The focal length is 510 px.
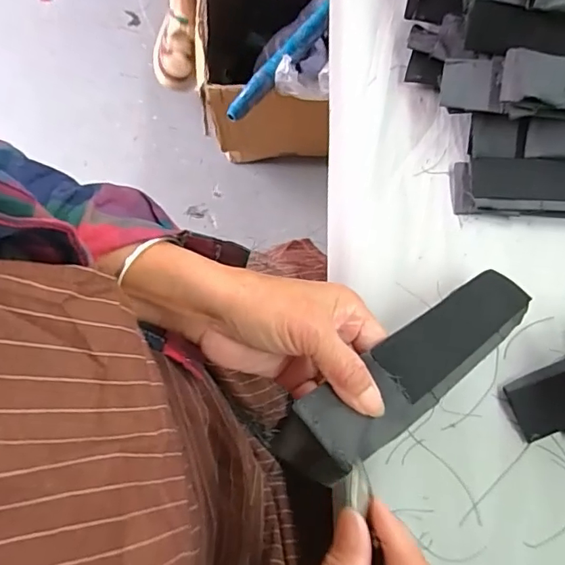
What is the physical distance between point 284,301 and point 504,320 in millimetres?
166

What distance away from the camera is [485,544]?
0.339m

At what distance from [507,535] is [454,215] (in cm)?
24.7

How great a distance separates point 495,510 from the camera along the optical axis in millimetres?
347

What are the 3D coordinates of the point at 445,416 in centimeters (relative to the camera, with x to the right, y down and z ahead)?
(12.1, 10.0, 36.4)

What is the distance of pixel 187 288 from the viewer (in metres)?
0.279

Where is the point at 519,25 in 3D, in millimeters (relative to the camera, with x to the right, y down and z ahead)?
(187, -203, 389)

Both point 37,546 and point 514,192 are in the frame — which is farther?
point 514,192

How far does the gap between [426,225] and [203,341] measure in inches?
8.88

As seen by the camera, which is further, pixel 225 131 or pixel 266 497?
pixel 225 131

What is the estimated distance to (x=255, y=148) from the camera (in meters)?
1.196

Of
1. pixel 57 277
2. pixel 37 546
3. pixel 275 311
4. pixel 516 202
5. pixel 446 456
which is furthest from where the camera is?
pixel 516 202

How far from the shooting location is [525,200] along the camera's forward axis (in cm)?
40.1

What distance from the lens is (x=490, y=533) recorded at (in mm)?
342

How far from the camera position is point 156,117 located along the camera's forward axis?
1.341 meters

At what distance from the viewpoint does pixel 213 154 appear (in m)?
1.309

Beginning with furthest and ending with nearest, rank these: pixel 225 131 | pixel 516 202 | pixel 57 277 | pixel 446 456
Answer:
pixel 225 131
pixel 516 202
pixel 446 456
pixel 57 277

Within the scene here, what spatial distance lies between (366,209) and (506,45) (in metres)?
0.173

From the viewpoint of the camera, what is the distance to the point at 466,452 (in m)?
0.360

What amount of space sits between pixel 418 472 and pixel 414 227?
0.192 meters

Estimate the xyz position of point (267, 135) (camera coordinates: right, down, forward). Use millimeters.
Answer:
(-30, -321, 1126)

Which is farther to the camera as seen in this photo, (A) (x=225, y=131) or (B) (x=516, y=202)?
(A) (x=225, y=131)
